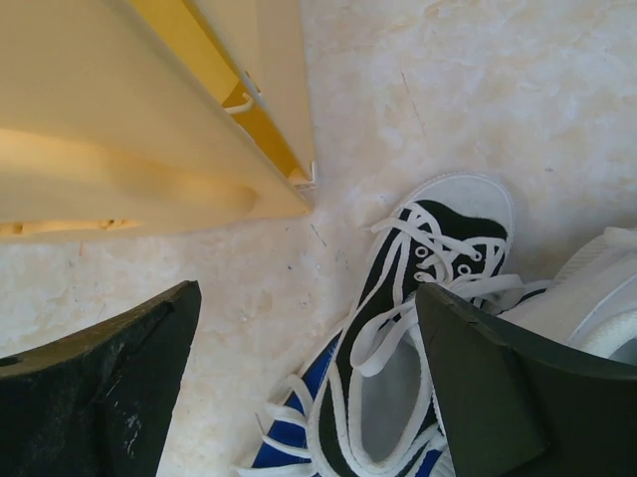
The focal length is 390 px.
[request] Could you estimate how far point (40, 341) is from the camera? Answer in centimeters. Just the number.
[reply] 38.5
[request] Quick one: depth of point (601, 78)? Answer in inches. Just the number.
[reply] 12.9
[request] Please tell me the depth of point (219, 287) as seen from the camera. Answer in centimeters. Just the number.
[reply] 36.1
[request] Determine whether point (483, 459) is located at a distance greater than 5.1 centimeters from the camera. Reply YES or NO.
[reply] YES.
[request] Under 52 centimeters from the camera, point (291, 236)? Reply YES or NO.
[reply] YES.
